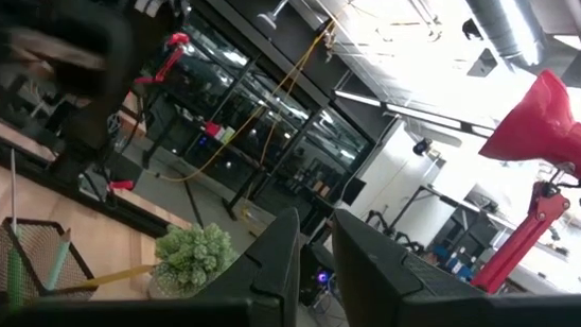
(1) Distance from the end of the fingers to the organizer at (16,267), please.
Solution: 33.3 centimeters
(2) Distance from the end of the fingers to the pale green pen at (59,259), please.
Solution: 32.7 centimeters
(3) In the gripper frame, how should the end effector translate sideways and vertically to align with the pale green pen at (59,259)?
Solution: left: 23.2 centimeters, then down: 14.5 centimeters
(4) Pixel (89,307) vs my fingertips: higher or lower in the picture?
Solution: lower
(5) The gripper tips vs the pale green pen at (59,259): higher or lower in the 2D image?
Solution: higher
